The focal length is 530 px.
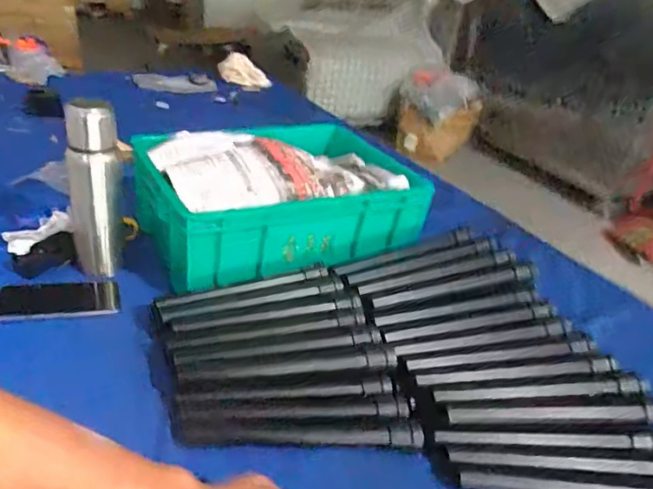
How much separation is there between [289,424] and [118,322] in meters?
0.260

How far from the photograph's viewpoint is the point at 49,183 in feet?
2.943

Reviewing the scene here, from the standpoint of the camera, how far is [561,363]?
667mm

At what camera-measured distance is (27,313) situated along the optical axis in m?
0.632

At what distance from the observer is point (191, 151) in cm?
85.2

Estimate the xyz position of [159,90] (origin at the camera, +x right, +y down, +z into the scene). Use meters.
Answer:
(-0.497, -0.455, 1.575)

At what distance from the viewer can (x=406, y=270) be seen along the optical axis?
0.768 m

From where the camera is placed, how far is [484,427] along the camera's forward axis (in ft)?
1.920

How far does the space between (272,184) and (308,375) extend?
0.301m

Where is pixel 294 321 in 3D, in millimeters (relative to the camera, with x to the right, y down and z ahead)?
(-41, 95, 658)

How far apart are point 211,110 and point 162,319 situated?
1112mm

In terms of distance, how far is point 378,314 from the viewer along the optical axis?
2.274 ft

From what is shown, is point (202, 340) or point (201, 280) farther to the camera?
point (201, 280)

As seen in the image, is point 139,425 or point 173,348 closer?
point 139,425

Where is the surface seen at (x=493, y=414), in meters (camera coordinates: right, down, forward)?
(0.178, 0.184, 0.595)

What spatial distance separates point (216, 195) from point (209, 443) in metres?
0.350

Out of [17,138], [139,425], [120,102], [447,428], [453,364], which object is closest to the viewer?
[139,425]

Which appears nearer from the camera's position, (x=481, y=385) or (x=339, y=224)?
(x=481, y=385)

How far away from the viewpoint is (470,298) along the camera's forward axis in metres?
0.749

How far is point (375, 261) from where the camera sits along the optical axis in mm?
778

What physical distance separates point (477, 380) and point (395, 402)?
105 mm

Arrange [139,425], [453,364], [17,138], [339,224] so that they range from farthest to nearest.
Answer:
[17,138], [339,224], [453,364], [139,425]

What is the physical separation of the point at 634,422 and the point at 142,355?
21.12 inches
